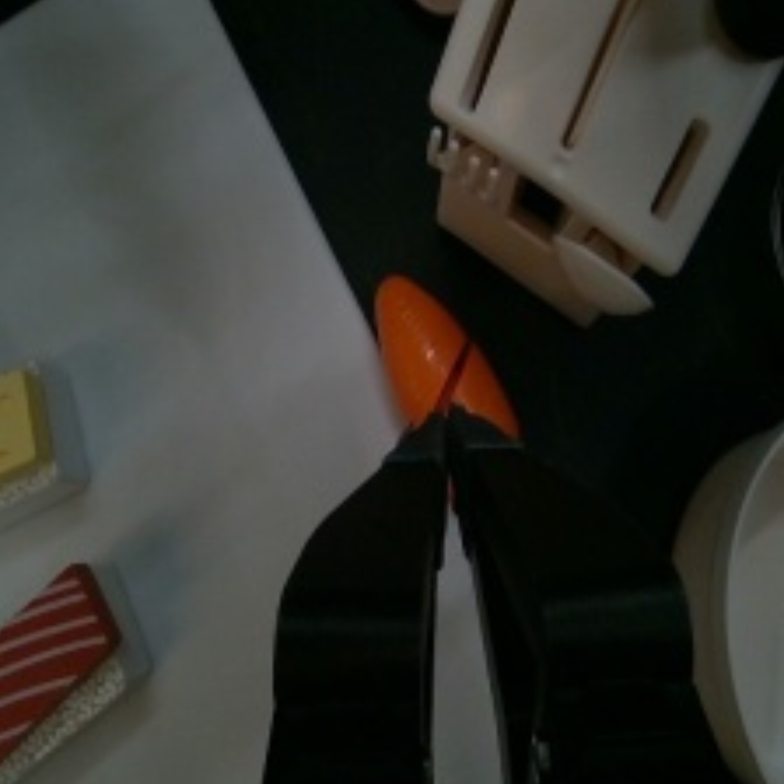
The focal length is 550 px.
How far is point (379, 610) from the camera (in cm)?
7.2
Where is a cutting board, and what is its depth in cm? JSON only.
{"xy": [169, 222], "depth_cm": 23.7}
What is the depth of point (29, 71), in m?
0.25
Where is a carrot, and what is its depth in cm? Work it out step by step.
Location: (439, 362)
Endpoints: (389, 387), (470, 347)
Apparent size = √((470 − 389)² + (387 − 347)²) = 90 px
True size ≈ 3.3 cm
Depth = focal length × true size / apparent size = 550 × 3.3 / 90 = 20.2 cm
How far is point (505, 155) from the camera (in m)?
0.14
